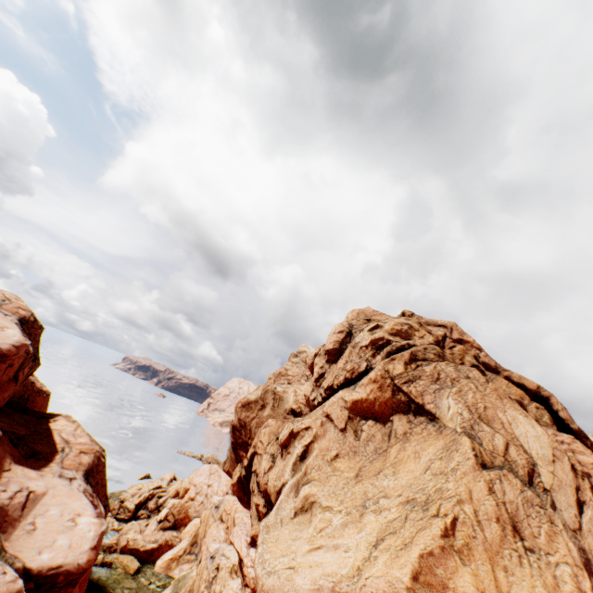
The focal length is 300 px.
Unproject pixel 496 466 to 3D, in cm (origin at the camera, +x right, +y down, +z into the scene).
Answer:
(1249, 1064, 1855)

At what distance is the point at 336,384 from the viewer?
84.6 feet

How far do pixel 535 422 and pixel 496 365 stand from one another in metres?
8.39

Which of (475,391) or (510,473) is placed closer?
(510,473)

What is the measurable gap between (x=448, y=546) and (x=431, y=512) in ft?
4.79

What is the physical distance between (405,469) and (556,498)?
31.7 feet

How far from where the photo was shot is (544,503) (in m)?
17.7

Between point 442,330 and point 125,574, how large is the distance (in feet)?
146

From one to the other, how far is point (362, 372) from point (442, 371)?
644 cm

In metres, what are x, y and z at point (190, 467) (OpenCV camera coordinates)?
(-28.60, 46.09, 79.94)

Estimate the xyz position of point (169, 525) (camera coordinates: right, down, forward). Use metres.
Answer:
(-17.75, 31.95, 41.31)

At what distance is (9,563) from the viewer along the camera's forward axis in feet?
49.9

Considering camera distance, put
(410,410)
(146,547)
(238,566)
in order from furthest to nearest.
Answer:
(146,547) > (238,566) > (410,410)

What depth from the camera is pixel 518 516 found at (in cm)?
1669

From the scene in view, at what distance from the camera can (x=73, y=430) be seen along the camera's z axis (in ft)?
87.1

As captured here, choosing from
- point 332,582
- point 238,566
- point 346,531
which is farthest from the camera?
point 238,566

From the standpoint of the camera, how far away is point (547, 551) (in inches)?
618

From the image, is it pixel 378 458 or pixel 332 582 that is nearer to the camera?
pixel 332 582

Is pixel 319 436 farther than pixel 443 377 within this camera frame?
No

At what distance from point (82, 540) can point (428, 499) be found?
830 inches

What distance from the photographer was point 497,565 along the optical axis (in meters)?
14.6

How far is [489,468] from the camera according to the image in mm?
18250

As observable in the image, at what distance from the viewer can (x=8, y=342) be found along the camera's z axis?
894 inches
